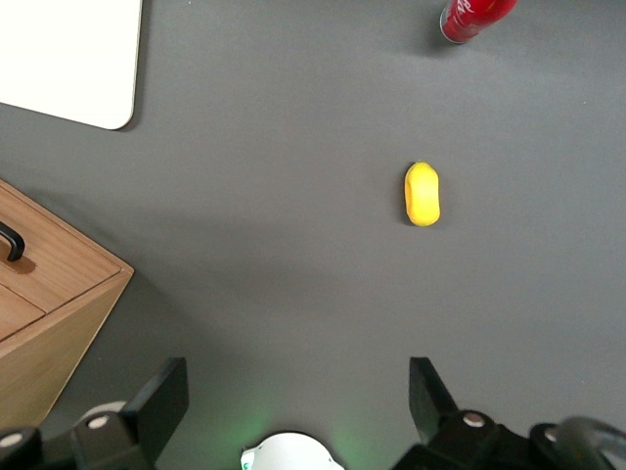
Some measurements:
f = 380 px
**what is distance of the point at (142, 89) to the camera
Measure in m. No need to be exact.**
0.51

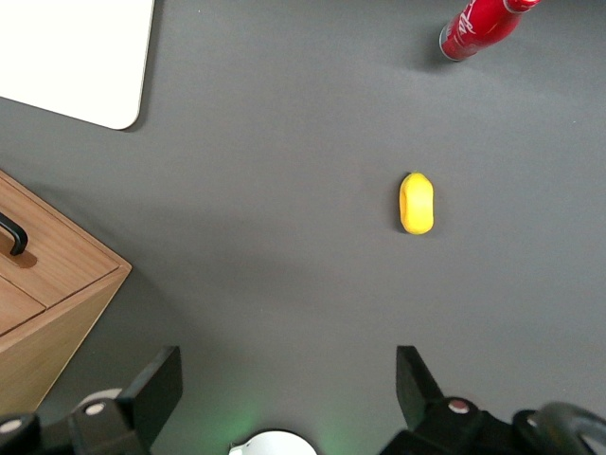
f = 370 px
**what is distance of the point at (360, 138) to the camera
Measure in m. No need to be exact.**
0.51

